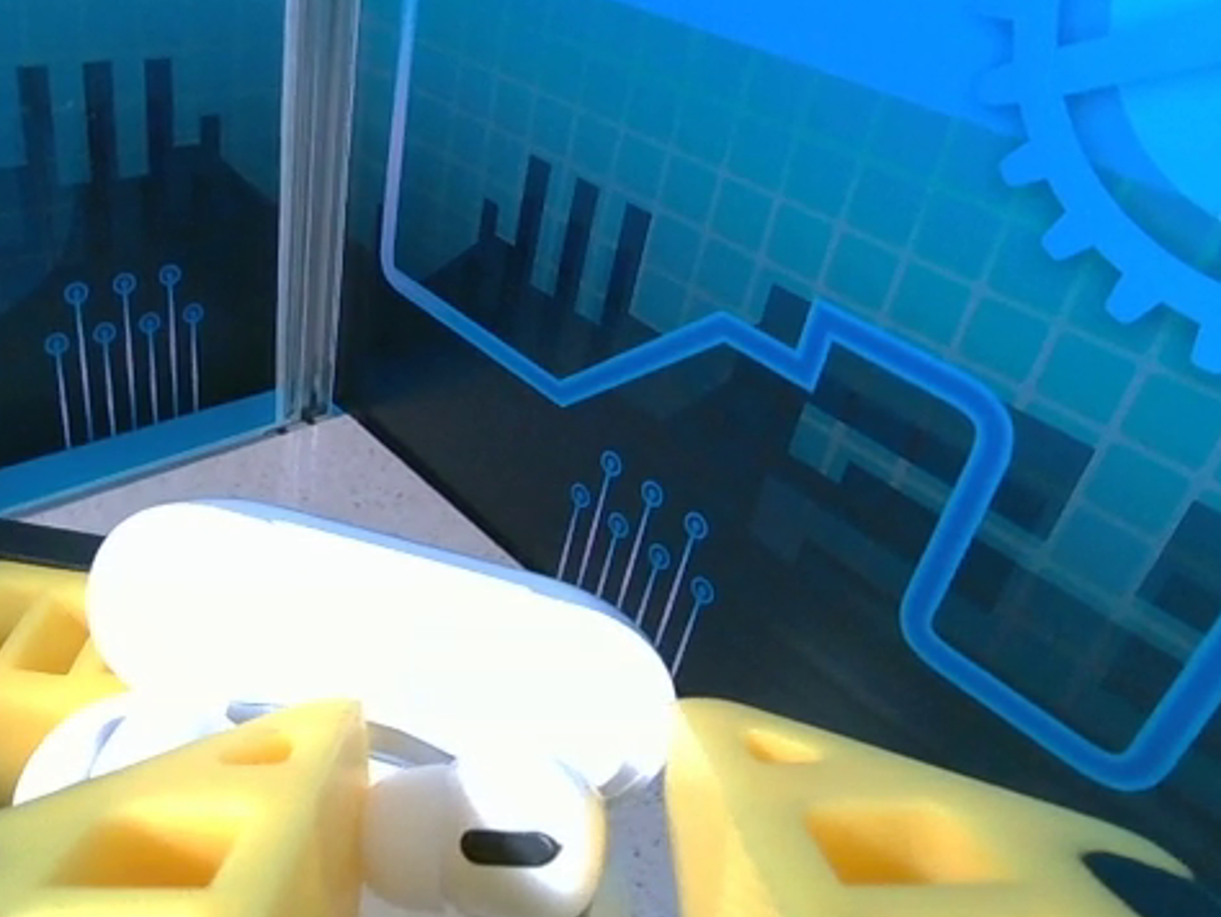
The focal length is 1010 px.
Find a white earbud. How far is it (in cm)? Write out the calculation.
Location: (493, 841)
Opposite edges: (364, 843), (604, 843)
Size in the image = 604 − 364 = 240 px
Real size ≈ 2.2 cm
Depth = focal length × real size / size in the image = 1010 × 2.2 / 240 = 9.3 cm
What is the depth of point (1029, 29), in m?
0.417
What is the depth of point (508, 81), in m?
0.659
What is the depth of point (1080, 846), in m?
0.064
